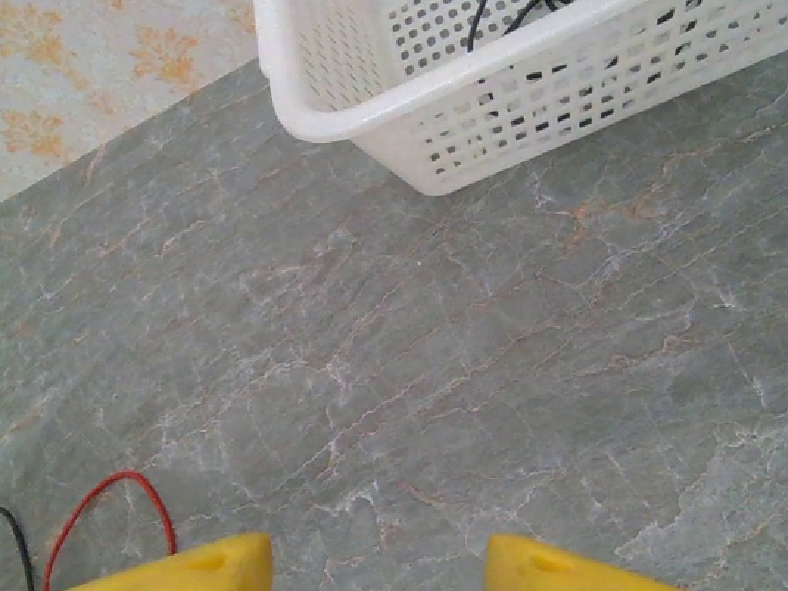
The sideways and vertical offset from the gripper's axis to the white basket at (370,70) is 0.5 centimeters left and 7.0 centimeters up.
Projected onto the approach axis, the distance from the fingertips to the white basket comes to 31.3 centimeters.
